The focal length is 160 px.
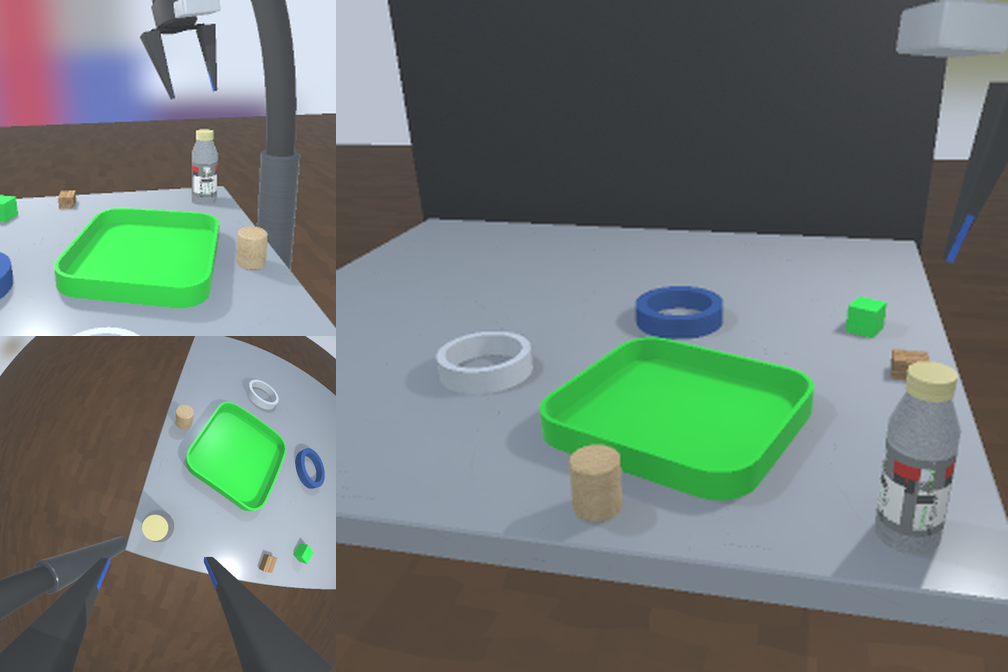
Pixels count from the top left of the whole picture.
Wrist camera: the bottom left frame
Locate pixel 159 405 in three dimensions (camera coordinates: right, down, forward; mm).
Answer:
(-46, -710, 1024)

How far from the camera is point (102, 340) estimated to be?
116.4cm

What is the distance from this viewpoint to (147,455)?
0.989 m

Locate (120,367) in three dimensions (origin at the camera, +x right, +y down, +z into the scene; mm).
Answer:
(-406, -1266, 1083)

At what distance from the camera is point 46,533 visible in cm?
96.1

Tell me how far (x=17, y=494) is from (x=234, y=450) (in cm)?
162.2

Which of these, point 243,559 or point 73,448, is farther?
point 73,448

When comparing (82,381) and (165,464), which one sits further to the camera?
(82,381)

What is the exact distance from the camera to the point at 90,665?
2.753ft

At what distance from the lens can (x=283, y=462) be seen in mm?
315

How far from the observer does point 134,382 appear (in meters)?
1.055

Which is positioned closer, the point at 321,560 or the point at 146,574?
the point at 321,560

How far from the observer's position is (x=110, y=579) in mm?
924

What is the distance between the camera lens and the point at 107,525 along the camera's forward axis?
3.137 feet

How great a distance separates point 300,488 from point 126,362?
5.473 ft

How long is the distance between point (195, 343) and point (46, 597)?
1.826m

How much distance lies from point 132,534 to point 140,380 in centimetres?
132.3

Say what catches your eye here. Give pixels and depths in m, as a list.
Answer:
- block [267,564]: 0.276 m
- bottle [157,525]: 0.183 m
- tray [237,456]: 0.315 m
- cylinder [184,416]: 0.283 m
